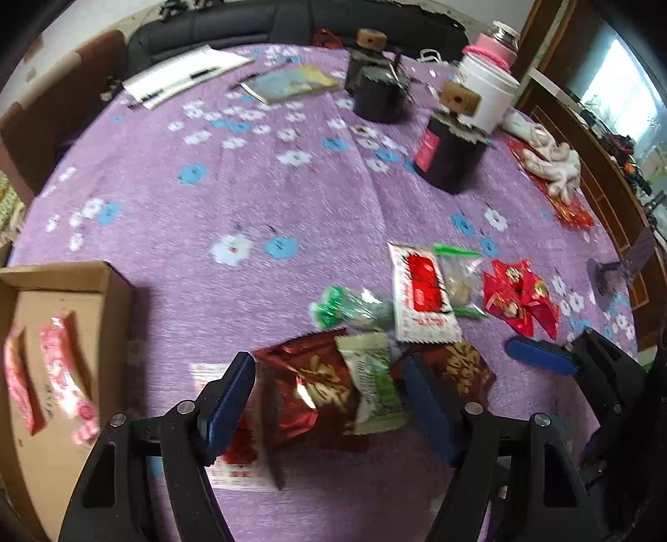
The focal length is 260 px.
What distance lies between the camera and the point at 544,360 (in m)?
0.12

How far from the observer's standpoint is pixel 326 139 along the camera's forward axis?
210 mm

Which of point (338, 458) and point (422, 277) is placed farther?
point (422, 277)

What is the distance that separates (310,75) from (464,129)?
22.9 centimetres

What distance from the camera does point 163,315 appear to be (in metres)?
0.14

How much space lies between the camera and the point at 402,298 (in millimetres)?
145

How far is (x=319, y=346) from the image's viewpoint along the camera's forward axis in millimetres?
121

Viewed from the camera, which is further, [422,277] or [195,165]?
[195,165]

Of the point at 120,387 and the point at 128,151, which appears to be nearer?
the point at 120,387

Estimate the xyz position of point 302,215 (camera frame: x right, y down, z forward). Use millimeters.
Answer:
(-19, -50, 172)

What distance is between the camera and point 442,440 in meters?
0.07

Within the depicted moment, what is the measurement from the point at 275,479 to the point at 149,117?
0.40 m

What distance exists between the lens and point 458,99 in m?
0.14

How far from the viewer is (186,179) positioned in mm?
175

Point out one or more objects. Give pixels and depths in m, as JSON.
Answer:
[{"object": "purple flowered tablecloth", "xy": [233, 196], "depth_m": 0.172}, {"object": "pale green sachet", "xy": [372, 388], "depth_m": 0.118}, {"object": "dark red foil packet", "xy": [308, 386], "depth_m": 0.110}]

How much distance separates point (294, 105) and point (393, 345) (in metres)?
0.27

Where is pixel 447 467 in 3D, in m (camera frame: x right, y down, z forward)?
(0.076, 0.116, 0.122)

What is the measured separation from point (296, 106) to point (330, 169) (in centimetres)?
12.0
